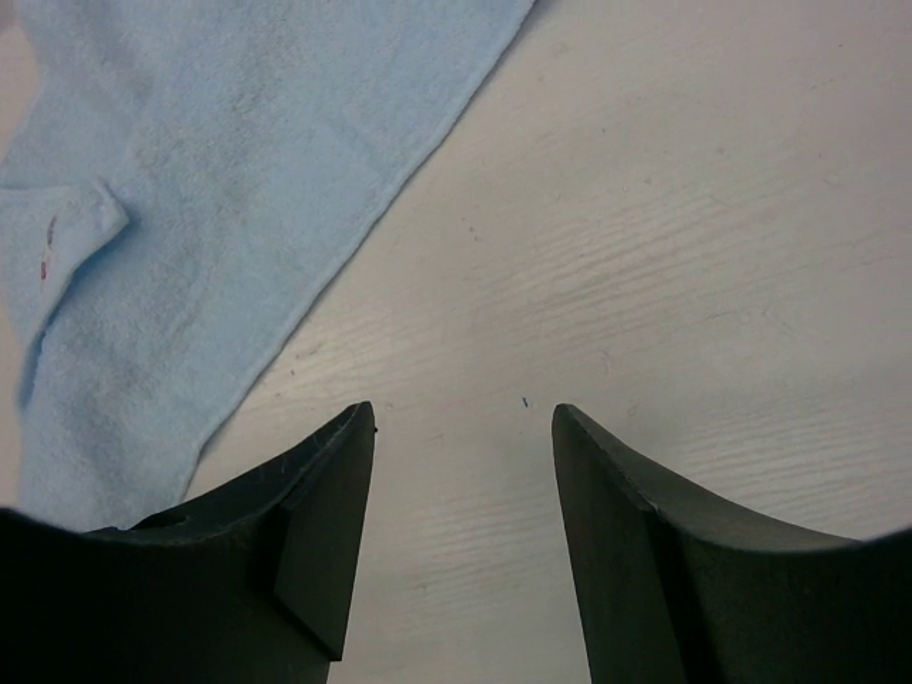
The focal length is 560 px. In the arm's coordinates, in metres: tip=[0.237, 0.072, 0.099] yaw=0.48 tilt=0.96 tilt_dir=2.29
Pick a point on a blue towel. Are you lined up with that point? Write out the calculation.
Blue towel: at (210, 150)
Where the gripper would land, going straight down: (532, 404)
Gap right in the image ≈ -0.160 m
Gap up in the image ≈ 0.125 m
Image right, in the arm's axes = (cos(yaw), sin(yaw)) = (cos(0.48), sin(0.48)) = (0.887, 0.462)
Image up, in the arm's axes = (-sin(yaw), cos(yaw)) = (-0.462, 0.887)
Move = gap right × image right + gap up × image up = -0.160 × (0.887, 0.462) + 0.125 × (-0.462, 0.887) = (-0.200, 0.037) m
Target = tip + move = (0.237, 0.072) + (-0.200, 0.037) = (0.037, 0.109) m
Length of the move = √((-0.200)² + 0.037²) = 0.203 m
Lined up (within 0.02 m)? 0.203 ≥ 0.02, so no
